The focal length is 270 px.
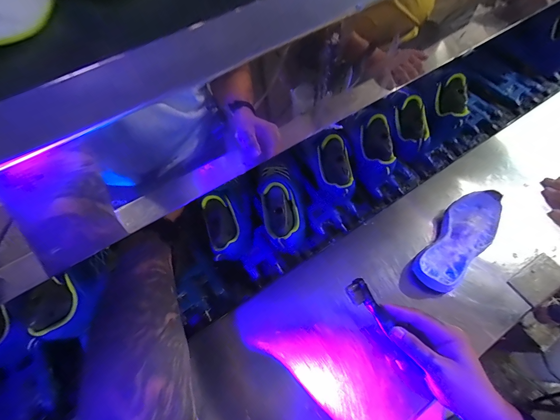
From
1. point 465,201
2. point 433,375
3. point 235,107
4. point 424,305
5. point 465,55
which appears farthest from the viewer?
point 235,107

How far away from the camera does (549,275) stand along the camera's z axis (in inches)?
15.93

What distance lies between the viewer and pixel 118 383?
201 millimetres

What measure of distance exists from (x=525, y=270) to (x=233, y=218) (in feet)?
1.496

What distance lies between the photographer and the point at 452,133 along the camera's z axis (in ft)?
1.838

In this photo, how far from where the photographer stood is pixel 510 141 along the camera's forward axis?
0.683m

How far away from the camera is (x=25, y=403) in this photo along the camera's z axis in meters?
0.395

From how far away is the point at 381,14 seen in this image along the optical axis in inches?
30.24

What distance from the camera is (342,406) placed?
351 mm

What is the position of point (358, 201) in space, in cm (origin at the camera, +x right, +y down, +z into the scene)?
(21.7, -2.2, 74.3)

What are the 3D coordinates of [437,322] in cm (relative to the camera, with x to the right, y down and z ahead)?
(19.1, 13.6, 32.6)

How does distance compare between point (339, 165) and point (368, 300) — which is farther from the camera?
point (339, 165)

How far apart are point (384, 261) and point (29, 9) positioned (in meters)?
0.473

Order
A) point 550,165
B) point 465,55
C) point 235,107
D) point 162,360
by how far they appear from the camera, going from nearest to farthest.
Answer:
point 162,360
point 465,55
point 235,107
point 550,165

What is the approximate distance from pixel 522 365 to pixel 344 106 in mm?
583

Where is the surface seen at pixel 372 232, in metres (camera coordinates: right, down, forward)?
(0.155, 0.039, 0.451)

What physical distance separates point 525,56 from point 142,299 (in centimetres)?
100.9

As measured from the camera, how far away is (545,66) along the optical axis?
713mm

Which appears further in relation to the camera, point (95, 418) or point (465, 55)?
point (465, 55)

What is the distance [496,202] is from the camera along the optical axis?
424 mm

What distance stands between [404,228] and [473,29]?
561mm

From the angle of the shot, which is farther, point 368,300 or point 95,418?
point 368,300

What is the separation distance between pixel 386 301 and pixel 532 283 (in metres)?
0.213
